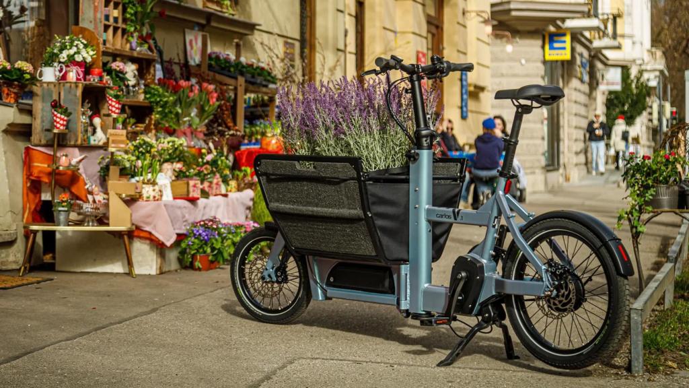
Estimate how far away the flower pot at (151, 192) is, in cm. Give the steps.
Edge pixels: (140, 192), (161, 192)
Real size ≈ 19.0 cm
Size in the image = 161 − 140 = 21 px
Focal length ≈ 950 px
Depth = focal length × real size / size in the image = 950 × 19.0 / 21 = 859.5 cm
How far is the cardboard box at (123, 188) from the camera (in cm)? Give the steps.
Edge pixels: (107, 186), (140, 189)
Real size ≈ 28.9 cm
Size in the image = √((140 − 107)² + (189 − 186)²) = 33 px
Depth = focal length × real size / size in the image = 950 × 28.9 / 33 = 832.0 cm
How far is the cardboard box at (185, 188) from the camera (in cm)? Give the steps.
Edge pixels: (171, 188), (201, 188)
Real size ≈ 28.4 cm
Size in the image = 201 − 171 = 30 px
Depth = focal length × real size / size in the image = 950 × 28.4 / 30 = 899.3 cm
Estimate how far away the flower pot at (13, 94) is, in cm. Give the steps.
Edge pixels: (0, 91), (23, 91)
Real size ≈ 21.3 cm
Size in the image = 23 − 0 = 23 px
Depth = focal length × real size / size in the image = 950 × 21.3 / 23 = 879.8 cm
